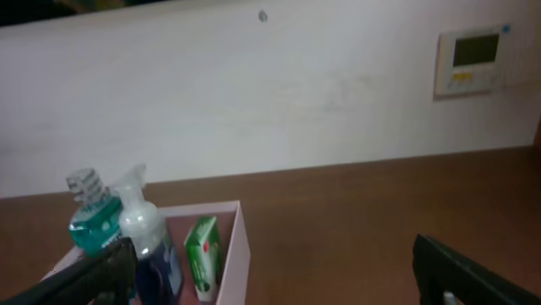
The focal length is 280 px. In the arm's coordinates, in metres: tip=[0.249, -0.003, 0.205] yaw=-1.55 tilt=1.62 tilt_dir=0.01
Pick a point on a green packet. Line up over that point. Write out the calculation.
Green packet: at (200, 252)
Spot straight below the gripper: below the picture
Gap right in the picture: about -0.095 m
Gap up in the picture: about 0.170 m
Picture right, in the arm's axes = (cos(yaw), sin(yaw)) = (cos(-1.55), sin(-1.55)) = (0.021, -1.000)
Picture up, in the arm's axes = (-sin(yaw), cos(yaw)) = (1.000, 0.021)
Move = gap right * picture right + gap up * picture up = -0.095 * (0.021, -1.000) + 0.170 * (1.000, 0.021) = (0.168, 0.099) m
New position = tip + move = (0.249, -0.003) + (0.168, 0.099) = (0.417, 0.096) m
Distance to move = sqrt(0.168^2 + 0.099^2) = 0.195 m
Lined up already (within 0.02 m)? 0.195 >= 0.02, so no
